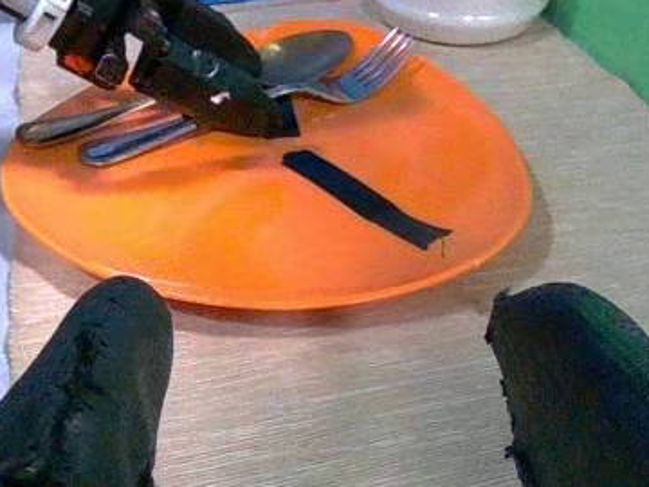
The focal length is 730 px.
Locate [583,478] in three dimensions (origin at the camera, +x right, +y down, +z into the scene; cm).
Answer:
(2.7, 2.4, 7.6)

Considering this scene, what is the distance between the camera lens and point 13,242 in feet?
1.010

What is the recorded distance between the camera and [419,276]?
0.278m

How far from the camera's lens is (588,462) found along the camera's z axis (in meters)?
0.076

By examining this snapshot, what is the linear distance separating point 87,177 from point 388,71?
171 mm

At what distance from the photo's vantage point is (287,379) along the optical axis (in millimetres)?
257

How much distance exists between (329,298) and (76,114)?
0.568 ft

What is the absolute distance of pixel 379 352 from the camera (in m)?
0.268

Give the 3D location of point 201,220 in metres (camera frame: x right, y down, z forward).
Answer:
(-0.054, -0.009, 0.313)

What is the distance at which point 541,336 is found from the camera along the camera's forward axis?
0.090 meters

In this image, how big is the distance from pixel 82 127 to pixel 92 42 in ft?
0.201

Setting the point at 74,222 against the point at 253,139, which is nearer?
the point at 74,222

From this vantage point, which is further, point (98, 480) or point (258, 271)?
point (258, 271)

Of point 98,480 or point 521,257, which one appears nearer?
point 98,480

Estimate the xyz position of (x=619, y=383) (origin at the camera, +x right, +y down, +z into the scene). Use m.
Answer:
(0.029, 0.014, 0.074)

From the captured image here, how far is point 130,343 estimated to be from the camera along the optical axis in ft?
0.284

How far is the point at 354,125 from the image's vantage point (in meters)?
0.376

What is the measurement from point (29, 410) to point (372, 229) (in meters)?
0.248

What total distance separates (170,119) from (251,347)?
149 millimetres

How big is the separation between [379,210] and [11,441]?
26.5 cm

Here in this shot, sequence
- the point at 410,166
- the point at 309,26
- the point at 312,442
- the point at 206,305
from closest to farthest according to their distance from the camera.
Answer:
the point at 312,442 < the point at 206,305 < the point at 410,166 < the point at 309,26

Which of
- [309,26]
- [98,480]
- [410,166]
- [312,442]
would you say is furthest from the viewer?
[309,26]

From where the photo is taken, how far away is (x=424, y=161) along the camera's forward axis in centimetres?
35.4
